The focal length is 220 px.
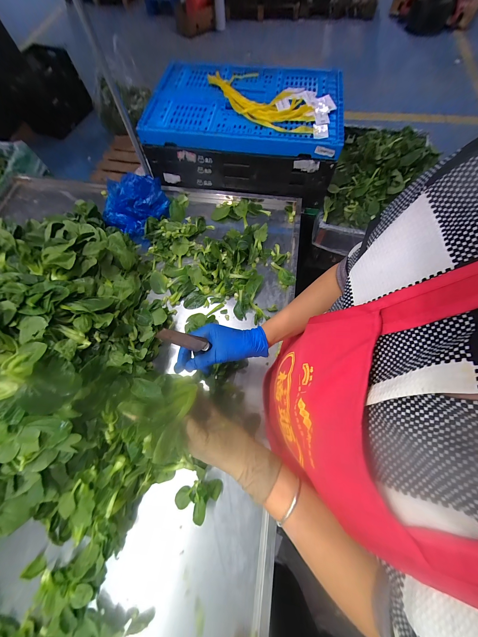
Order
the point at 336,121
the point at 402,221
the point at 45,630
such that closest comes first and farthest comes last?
the point at 402,221
the point at 45,630
the point at 336,121

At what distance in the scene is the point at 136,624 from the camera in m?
0.400

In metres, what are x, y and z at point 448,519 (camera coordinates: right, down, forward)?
(0.125, 0.120, 0.130)

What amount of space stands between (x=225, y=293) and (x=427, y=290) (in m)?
0.484

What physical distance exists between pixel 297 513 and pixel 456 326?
29.7 cm

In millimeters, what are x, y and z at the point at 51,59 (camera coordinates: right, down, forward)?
(-1380, -1904, 1597)

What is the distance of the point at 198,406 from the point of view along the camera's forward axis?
0.395m

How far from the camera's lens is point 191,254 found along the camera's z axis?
67.4 centimetres

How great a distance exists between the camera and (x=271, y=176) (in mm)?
647

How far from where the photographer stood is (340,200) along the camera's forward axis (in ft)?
2.372

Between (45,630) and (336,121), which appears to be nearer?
(45,630)

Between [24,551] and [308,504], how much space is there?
0.659m

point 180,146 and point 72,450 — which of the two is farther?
point 180,146

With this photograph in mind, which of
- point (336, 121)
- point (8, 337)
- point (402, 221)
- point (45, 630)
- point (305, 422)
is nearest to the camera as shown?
point (402, 221)

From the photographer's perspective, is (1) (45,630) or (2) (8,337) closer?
(2) (8,337)

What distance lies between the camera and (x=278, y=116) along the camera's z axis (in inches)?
22.83

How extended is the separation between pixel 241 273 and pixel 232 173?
1.046 ft

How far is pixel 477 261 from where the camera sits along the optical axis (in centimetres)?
14.5

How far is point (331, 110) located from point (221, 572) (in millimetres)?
1092

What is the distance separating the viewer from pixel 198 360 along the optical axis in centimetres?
35.8

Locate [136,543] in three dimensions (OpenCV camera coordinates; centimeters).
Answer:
(-29.0, 63.8, 61.5)

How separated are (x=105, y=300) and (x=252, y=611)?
641 millimetres

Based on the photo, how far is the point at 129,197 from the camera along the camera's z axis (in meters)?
0.628
